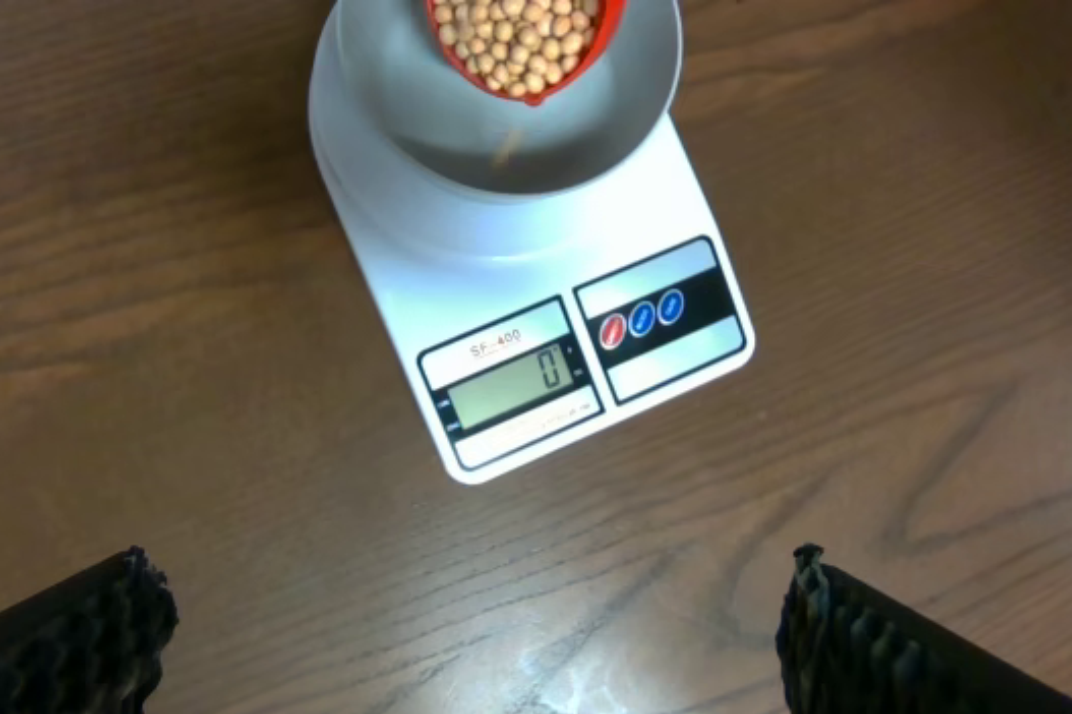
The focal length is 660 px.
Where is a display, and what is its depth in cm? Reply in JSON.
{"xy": [527, 377], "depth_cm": 28.5}
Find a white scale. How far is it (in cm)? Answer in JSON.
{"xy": [564, 312], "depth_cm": 28.7}
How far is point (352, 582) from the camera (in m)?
0.289
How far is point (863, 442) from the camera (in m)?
0.318
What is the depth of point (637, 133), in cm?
23.6
